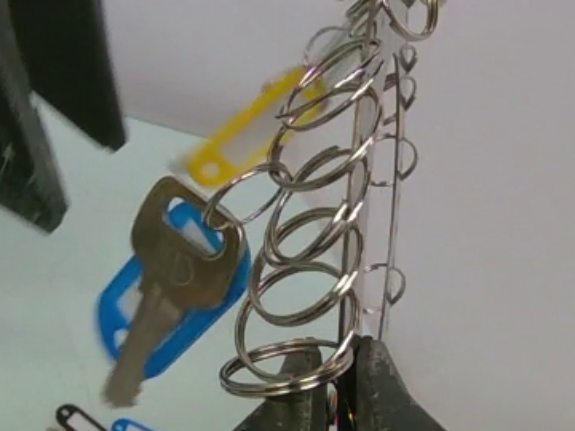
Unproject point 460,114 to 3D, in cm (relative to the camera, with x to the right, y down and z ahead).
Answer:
(20.7, -11.9, 81.1)

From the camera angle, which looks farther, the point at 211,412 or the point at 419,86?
the point at 419,86

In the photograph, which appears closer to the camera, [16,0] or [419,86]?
[16,0]

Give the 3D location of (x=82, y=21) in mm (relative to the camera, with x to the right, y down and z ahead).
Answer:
(-88, -84, 316)

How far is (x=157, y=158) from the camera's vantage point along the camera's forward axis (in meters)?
0.829

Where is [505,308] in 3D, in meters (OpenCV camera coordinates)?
(0.238, 0.102, 0.725)

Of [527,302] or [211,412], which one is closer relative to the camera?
[211,412]

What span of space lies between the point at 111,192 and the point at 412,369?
397 millimetres

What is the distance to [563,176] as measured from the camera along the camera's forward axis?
0.702m

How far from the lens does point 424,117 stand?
85.1cm

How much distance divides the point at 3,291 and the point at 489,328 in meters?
0.485

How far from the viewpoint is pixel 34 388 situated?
1.734ft

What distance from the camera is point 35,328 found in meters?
0.567

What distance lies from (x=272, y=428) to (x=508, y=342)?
0.678 m

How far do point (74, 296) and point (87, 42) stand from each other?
343 mm

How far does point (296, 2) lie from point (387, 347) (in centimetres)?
44.9

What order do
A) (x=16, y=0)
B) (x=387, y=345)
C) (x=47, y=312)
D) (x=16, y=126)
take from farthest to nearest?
(x=387, y=345)
(x=47, y=312)
(x=16, y=0)
(x=16, y=126)

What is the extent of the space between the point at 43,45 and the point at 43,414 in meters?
0.307

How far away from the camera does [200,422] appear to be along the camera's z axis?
23.48 inches

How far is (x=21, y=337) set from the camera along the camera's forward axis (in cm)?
55.3

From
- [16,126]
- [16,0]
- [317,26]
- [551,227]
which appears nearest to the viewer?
[16,126]

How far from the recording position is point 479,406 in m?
0.729

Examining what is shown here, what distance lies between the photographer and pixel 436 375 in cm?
77.6
